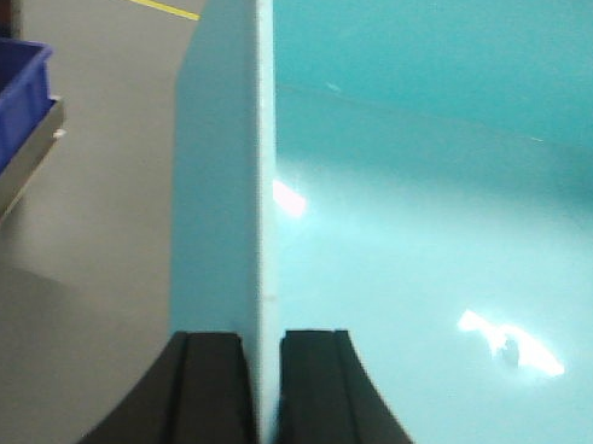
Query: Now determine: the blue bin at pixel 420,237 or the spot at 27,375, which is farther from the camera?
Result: I think the spot at 27,375.
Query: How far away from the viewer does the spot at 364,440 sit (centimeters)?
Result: Approximately 8.6 centimeters.
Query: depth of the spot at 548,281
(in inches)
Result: 11.2 inches, roughly.
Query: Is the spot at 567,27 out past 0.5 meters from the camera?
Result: No.
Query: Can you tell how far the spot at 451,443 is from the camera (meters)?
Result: Approximately 0.235 meters.
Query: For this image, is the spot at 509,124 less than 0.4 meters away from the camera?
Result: Yes.
